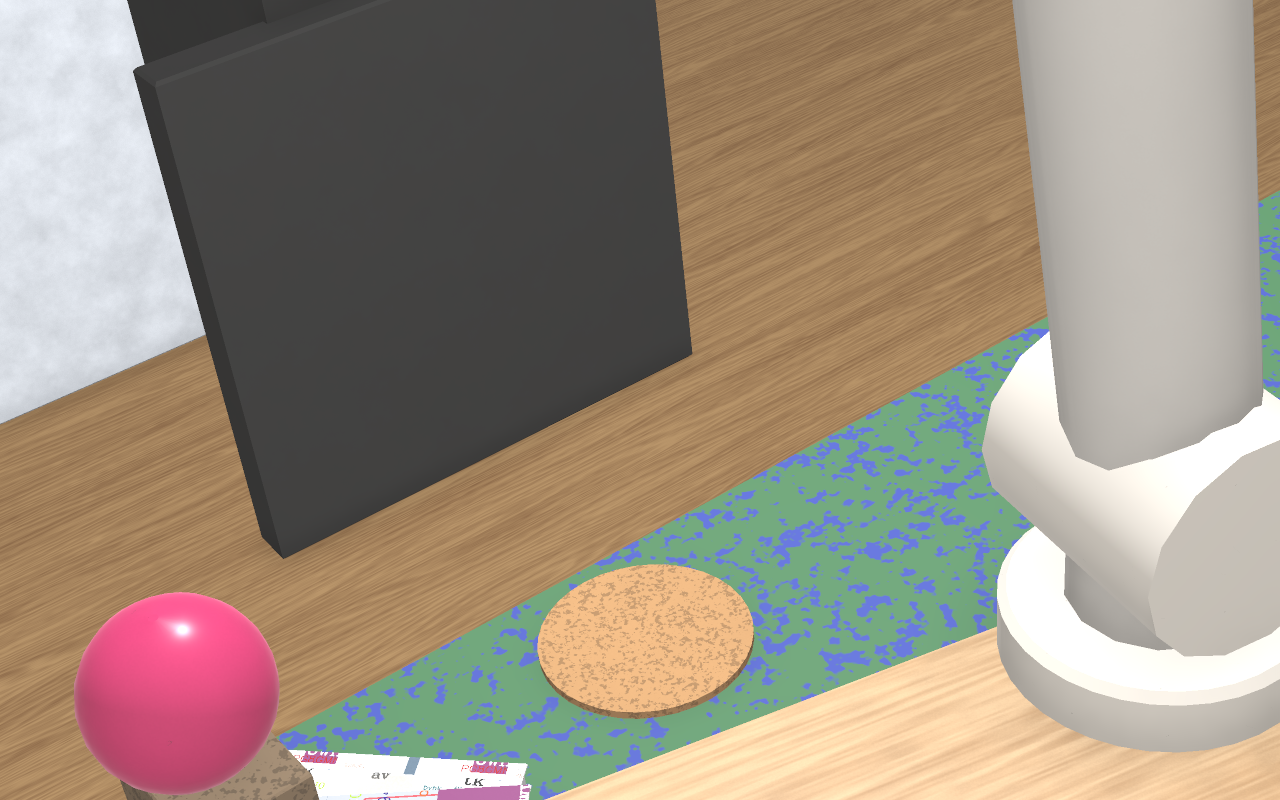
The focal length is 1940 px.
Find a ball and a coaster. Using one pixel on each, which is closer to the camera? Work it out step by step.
Ball: at (176, 693), depth ≈ 61.4 cm
Coaster: at (645, 641), depth ≈ 89.8 cm
Comparison: 61.4 < 89.8
Closer: ball
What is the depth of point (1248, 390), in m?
0.75
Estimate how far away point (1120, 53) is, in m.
0.65
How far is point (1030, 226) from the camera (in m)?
2.82
